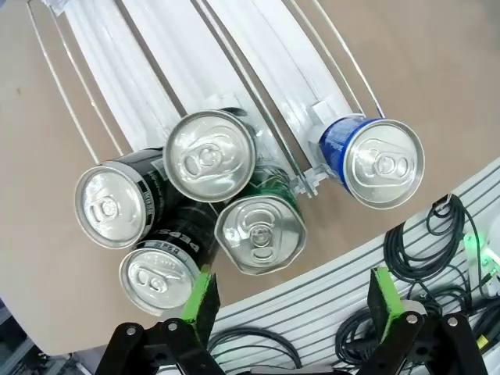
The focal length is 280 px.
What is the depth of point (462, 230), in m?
0.427
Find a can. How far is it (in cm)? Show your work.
Pixel: (209, 155)
Opposite edges: (164, 161), (255, 151)
Size in the image = sqrt((255 - 164)**2 + (161 - 151)**2) = 92 px
Actual size ~ 5.1 cm
Distance = focal length * actual size / size in the image = 280 * 5.1 / 92 = 15.5 cm
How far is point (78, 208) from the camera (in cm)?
16.3
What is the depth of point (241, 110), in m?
0.271
